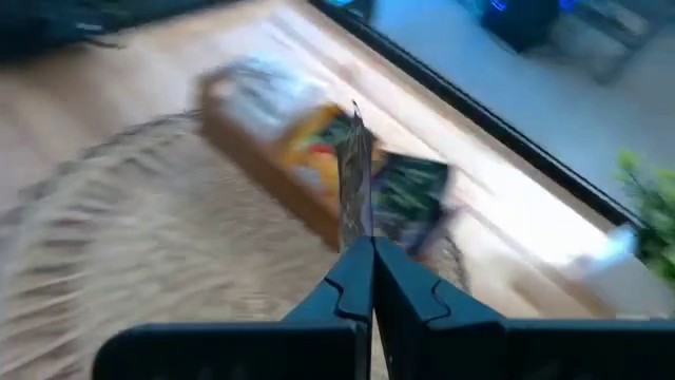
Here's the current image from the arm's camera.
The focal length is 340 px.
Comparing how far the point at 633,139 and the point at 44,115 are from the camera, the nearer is the point at 44,115.
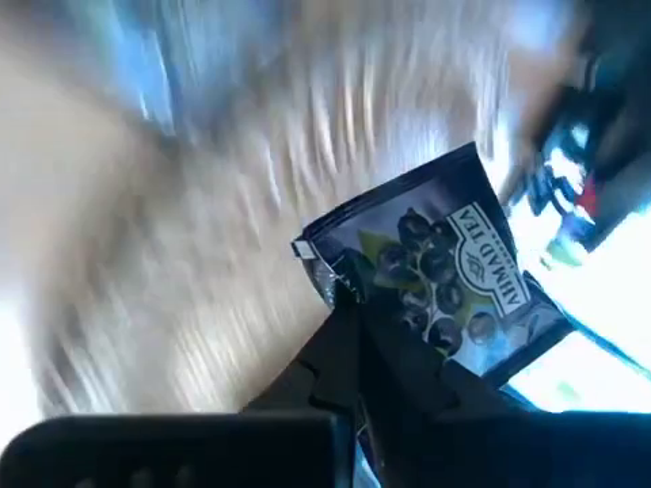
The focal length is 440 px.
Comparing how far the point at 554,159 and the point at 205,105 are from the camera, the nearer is the point at 205,105.
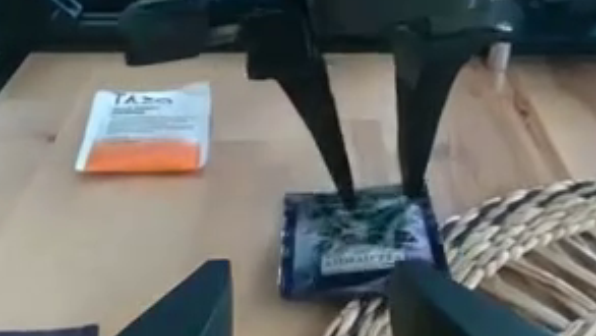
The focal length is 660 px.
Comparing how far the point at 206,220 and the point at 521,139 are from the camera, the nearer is the point at 206,220.
